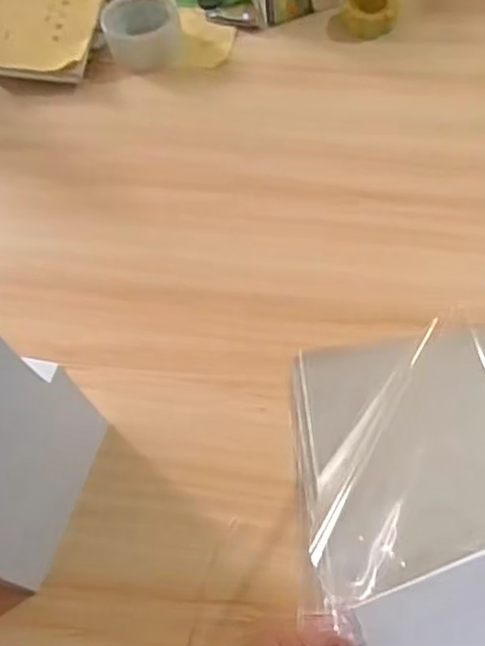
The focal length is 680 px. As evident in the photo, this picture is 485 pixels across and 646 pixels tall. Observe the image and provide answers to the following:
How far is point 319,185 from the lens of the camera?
30.13 inches

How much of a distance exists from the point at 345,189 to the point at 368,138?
0.083 meters

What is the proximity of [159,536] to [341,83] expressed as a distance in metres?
0.575

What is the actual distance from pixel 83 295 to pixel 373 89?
424 mm

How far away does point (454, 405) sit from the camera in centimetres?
60.5

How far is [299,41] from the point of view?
2.877 feet

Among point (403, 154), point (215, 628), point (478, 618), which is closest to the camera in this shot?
point (478, 618)

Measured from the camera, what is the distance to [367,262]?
66.6 centimetres

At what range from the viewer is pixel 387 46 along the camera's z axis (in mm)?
847

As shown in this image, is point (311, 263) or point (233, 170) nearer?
point (311, 263)

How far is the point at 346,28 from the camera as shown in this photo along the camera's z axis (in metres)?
0.867

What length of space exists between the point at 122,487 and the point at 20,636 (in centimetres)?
13.4

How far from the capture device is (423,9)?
0.860 meters

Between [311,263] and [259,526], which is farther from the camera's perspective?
[311,263]

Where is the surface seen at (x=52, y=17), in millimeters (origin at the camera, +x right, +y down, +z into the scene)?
(-226, -366, 898)

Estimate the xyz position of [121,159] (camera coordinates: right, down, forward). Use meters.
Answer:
(-0.131, -0.177, 0.792)

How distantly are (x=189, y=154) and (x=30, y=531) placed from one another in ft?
1.514

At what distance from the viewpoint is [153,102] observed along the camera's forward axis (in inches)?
33.53

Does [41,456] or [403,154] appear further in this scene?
[403,154]

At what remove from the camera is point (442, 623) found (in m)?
0.390

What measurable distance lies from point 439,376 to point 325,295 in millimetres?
135

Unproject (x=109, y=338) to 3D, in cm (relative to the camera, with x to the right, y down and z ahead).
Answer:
(-12.1, 1.7, 64.6)

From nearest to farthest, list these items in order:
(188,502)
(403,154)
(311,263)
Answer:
(188,502), (311,263), (403,154)
